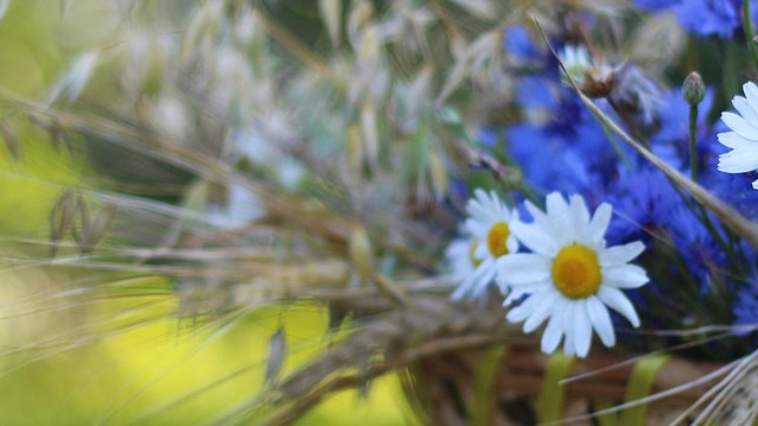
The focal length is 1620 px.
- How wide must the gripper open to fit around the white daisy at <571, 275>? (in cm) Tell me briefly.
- The span of the white daisy at <571, 275> from edge to edge is 4.1 cm.
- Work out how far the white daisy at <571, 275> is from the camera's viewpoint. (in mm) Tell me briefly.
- The distance between the lens and the white daisy at <571, 275> is 404 mm.
